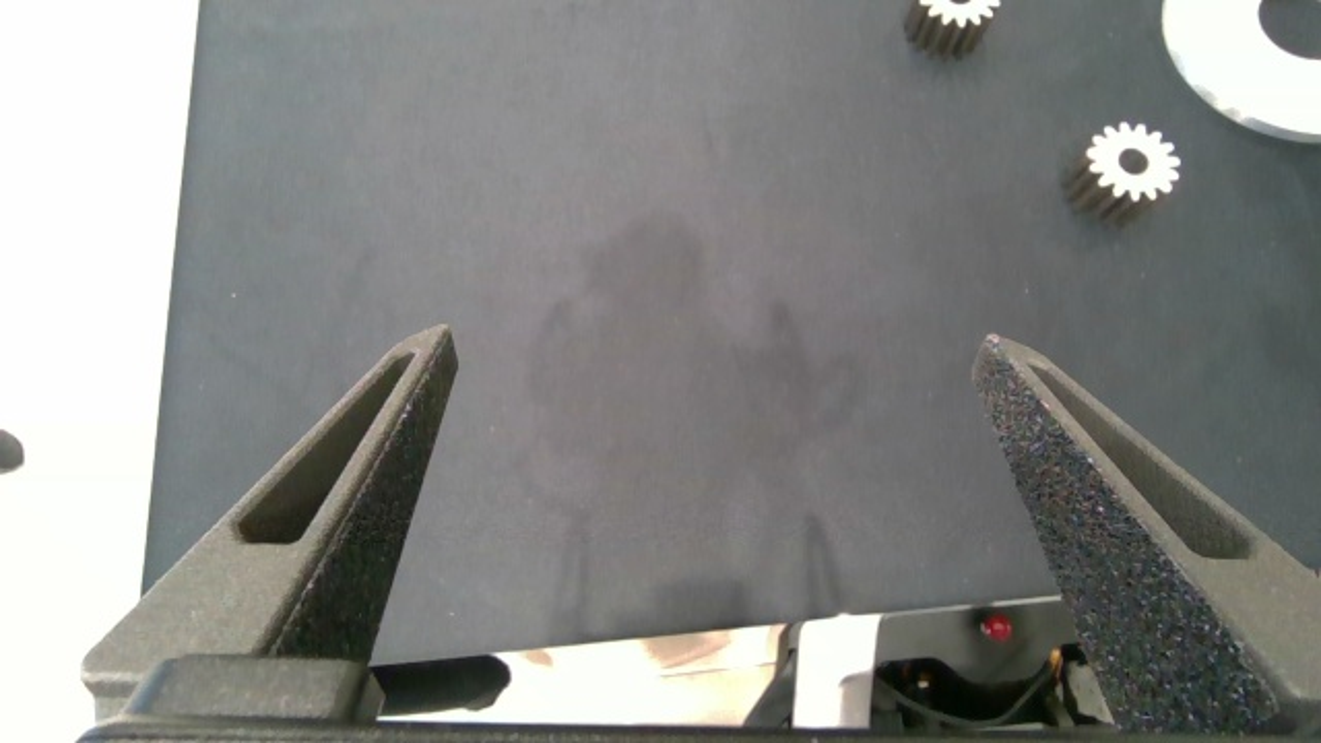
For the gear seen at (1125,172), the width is 1.6 inches.
